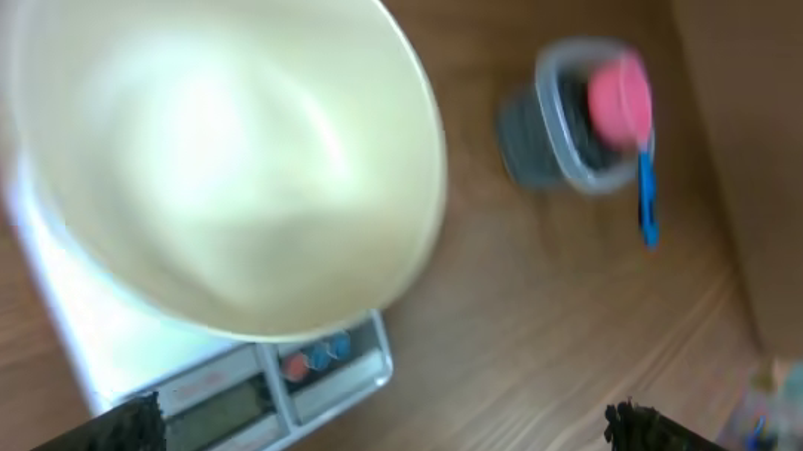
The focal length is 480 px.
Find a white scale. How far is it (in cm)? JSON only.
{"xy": [247, 393], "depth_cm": 24.0}
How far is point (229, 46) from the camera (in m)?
0.223
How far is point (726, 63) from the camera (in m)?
0.729
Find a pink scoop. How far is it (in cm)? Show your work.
Pixel: (621, 91)
Opposite edges: (617, 59), (622, 148)
Span in the image = sqrt((622 - 617)^2 + (148 - 59)^2) = 89 px
Real span ≈ 7.6 cm
Distance from the camera = focal length * real span / span in the image = 480 * 7.6 / 89 = 41.0 cm
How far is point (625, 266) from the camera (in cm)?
53.9
